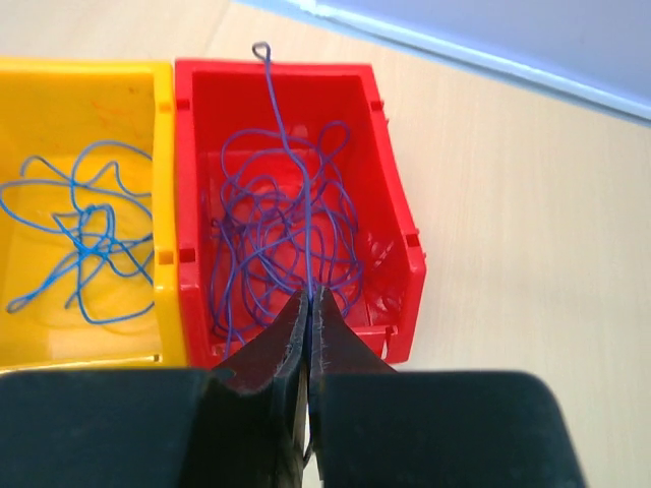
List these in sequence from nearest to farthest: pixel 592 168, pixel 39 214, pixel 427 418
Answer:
pixel 427 418, pixel 39 214, pixel 592 168

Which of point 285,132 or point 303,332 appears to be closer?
point 303,332

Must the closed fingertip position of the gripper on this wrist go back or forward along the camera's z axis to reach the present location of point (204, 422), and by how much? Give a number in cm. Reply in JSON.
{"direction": "back", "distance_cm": 11.5}

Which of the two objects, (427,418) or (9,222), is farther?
(9,222)

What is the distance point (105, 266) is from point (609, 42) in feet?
1.508

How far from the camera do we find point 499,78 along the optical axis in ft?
1.297

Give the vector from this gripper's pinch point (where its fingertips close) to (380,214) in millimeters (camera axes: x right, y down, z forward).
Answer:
(36, -38, 82)

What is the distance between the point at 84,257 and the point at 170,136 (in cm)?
10.2

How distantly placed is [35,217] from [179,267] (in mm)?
138

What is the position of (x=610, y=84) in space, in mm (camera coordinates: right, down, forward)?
(286, -163, 400)

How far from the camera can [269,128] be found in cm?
27.5

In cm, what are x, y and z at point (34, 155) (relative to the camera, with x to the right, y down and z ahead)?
(-18.5, -5.8, 25.1)

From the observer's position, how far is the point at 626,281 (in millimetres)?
318

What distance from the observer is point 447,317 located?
280 mm

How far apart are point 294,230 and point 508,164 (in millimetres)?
199

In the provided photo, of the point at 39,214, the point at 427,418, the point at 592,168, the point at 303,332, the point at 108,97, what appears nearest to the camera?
the point at 427,418

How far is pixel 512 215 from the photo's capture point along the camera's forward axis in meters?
0.324

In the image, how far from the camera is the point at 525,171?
0.345 meters

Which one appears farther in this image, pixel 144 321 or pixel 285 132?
pixel 285 132

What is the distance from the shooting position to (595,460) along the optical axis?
0.260 metres

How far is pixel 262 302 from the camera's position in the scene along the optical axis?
0.838ft

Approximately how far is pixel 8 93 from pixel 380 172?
208 millimetres

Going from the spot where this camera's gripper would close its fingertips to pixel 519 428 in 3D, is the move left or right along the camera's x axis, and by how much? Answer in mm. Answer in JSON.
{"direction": "right", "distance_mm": 20}

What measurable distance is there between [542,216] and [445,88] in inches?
5.64

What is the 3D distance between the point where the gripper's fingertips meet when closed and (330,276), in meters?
0.120

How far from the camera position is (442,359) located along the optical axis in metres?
0.268

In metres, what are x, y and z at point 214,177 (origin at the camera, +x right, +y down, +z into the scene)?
(-0.078, -0.048, 0.278)
